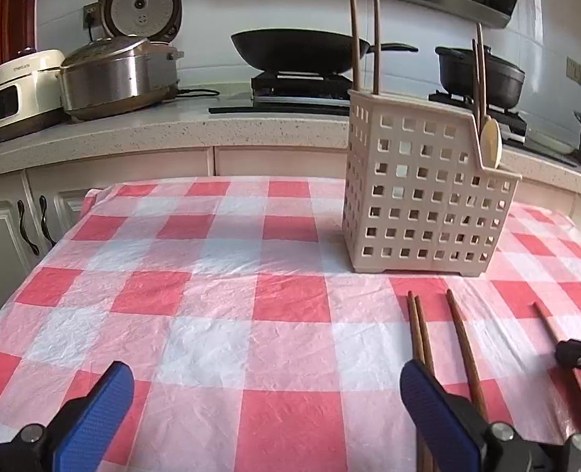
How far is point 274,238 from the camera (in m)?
0.33

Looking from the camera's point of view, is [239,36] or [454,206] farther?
[239,36]

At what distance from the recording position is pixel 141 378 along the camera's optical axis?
0.17 meters

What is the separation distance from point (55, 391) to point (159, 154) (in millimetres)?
388

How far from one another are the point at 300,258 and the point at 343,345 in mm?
107

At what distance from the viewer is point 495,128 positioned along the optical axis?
24.8 cm

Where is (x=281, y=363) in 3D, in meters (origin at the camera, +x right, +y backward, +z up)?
(-0.005, -0.188, -0.078)

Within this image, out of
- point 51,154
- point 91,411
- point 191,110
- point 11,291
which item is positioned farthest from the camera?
point 11,291

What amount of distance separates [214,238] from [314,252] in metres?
0.10

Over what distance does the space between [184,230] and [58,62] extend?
754 mm

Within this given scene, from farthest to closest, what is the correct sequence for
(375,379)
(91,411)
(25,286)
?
(25,286) → (375,379) → (91,411)

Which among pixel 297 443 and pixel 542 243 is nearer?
pixel 297 443

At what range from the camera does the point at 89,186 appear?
0.48 m

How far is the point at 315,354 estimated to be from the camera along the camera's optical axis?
0.641ft

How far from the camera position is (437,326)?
220 millimetres

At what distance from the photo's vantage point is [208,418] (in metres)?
0.15

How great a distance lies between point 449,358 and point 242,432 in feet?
0.47

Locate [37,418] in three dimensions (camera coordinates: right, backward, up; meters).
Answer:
(-0.150, -0.128, -0.105)

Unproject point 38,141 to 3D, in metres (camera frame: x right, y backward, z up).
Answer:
(-0.460, -0.457, 0.193)

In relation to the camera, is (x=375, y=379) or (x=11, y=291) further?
(x=11, y=291)

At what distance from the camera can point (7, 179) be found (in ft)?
1.50

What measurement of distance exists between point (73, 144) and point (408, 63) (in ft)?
3.17

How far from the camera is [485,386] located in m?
0.17
